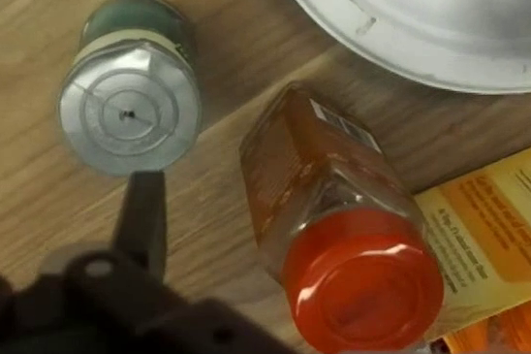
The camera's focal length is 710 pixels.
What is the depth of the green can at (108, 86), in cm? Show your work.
True span ~ 4.1 cm
Edge pixels: (61, 92), (195, 76)
Apparent span = sqrt((195 - 61)**2 + (92 - 76)**2) = 135 px
Depth = focal length * true span / apparent span = 710 * 4.1 / 135 = 21.6 cm
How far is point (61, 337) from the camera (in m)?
0.111
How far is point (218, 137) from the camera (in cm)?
29.5
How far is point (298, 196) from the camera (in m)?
0.221
